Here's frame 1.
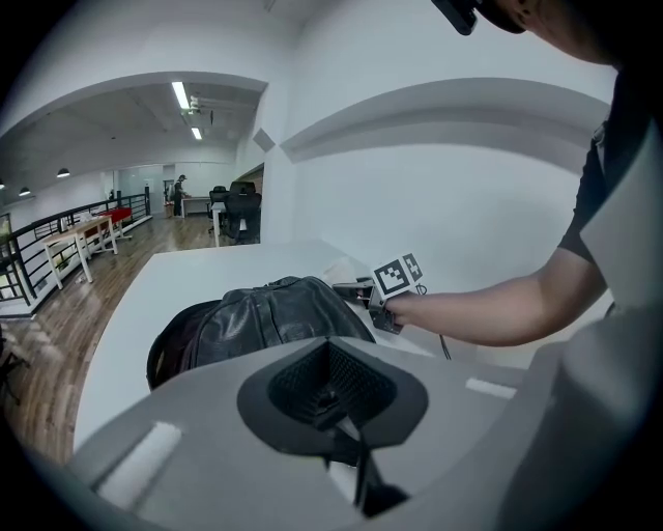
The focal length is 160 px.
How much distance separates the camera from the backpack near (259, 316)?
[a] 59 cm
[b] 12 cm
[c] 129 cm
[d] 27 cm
[d]
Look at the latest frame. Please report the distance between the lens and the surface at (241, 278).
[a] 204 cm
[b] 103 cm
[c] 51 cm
[c]
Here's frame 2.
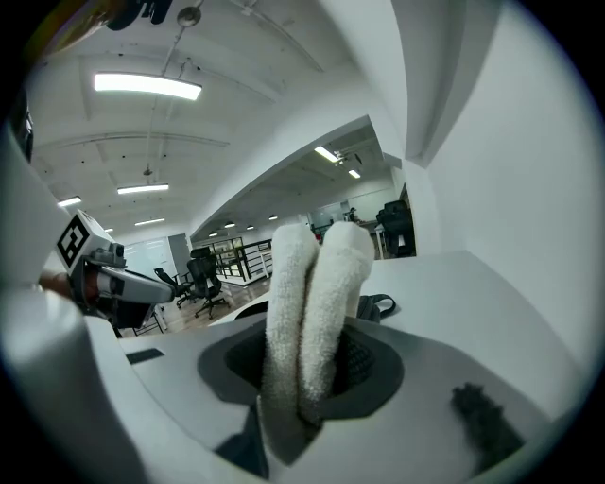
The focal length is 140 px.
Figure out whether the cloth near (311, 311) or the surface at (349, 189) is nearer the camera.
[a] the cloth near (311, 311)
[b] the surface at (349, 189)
[a]
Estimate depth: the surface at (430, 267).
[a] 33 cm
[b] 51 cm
[b]
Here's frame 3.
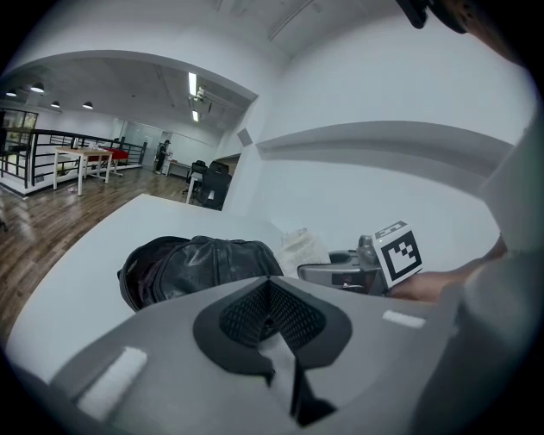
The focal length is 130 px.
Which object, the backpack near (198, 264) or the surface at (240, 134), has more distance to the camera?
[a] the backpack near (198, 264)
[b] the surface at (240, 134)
[b]
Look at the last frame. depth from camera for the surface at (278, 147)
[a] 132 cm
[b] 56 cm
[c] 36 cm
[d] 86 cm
[a]
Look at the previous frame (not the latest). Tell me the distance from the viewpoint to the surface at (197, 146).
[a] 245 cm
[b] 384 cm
[a]
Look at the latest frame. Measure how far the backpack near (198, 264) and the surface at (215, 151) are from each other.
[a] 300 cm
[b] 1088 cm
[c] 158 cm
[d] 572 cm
[d]
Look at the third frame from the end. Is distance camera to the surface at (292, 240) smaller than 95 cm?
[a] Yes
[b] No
[b]
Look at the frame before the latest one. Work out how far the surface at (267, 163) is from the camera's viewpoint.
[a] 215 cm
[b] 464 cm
[a]
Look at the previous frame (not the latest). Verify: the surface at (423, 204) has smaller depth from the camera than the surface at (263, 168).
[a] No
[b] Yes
[b]
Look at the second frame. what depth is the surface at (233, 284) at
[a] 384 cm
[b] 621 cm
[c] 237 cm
[a]
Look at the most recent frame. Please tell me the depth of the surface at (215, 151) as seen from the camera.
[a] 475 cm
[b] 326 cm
[a]
